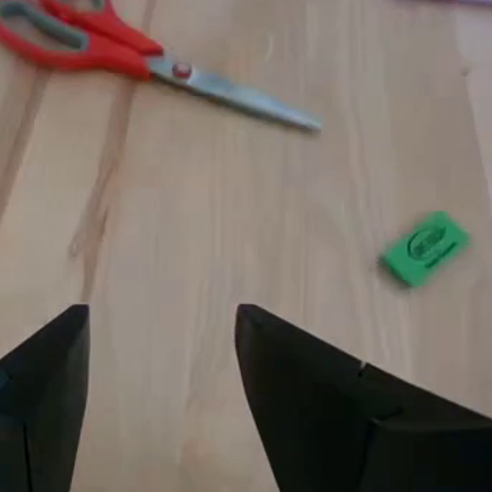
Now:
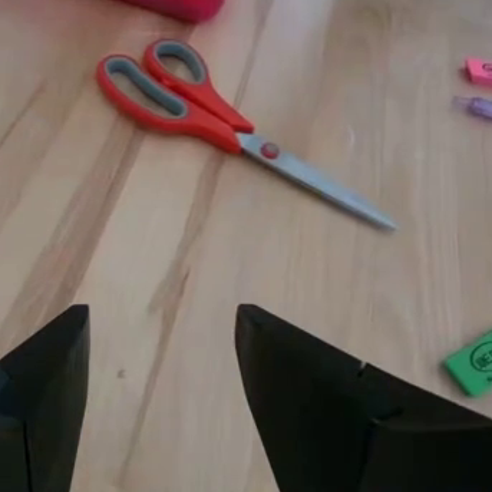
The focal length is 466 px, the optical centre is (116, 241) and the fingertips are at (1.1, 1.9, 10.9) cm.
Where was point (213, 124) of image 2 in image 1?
[118, 52]
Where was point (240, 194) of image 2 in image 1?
[156, 120]
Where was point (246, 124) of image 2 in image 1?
[154, 46]
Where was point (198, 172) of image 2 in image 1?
[109, 105]
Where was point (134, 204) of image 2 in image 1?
[43, 149]
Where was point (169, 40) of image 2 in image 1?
out of view
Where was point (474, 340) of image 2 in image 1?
[410, 230]
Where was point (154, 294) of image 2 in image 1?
[73, 237]
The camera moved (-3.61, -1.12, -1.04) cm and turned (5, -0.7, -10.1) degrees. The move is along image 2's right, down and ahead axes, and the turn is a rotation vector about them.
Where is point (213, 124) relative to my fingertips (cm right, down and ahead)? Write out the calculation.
Match in image 1: (118, 52)
Lens distortion: small
Corrected for the turn = (118, 52) rotated by (-5, 0.7, 10.1) degrees = (152, 101)
Shift in x = 152 - 213 = -61 px
Pixels from centre = 152 - 116 = 36 px
Depth = (focal length · move right - pixels from centre · move ahead) / shift = (466 · (-3.61) - 36 · (-1.04)) / (-61) = (-1682.26 - (-37.44)) / (-61) = -1644.82 / (-61) = 27.0 cm
Right of the camera = (x - centre x) · depth / focal length = (213 - 116) · 27.0 / 466 = 5.6 cm
Down from the camera = (y - centre y) · depth / focal length = (124 - 241) · 27.0 / 466 = -6.8 cm
Offset = (right, down, depth) - fingertips = (5.6, -6.8, 27.0) - (1.1, 1.9, 10.9) = (4.5, -8.7, 16.1) cm
If I closed now, would that point be between the fingertips? no
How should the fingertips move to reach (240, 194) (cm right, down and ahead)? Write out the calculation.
Match in image 1: (156, 120)
Lens distortion: small
Corrected for the turn = (156, 120) rotated by (-5, 0.7, 10.1) degrees = (178, 171)
Shift in x = 178 - 240 = -62 px
Pixels from centre = 178 - 116 = 62 px
Depth = (focal length · move right - pixels from centre · move ahead) / shift = (466 · (-3.61) - 62 · (-1.04)) / (-62) = (-1682.26 - (-64.48)) / (-62) = -1617.78 / (-62) = 26.1 cm
Right of the camera = (x - centre x) · depth / focal length = (240 - 116) · 26.1 / 466 = 6.9 cm
Down from the camera = (y - centre y) · depth / focal length = (194 - 241) · 26.1 / 466 = -2.6 cm
Offset = (right, down, depth) - fingertips = (6.9, -2.6, 26.1) - (1.1, 1.9, 10.9) = (5.8, -4.5, 15.2) cm
If I closed now, would that point be between the fingertips? no
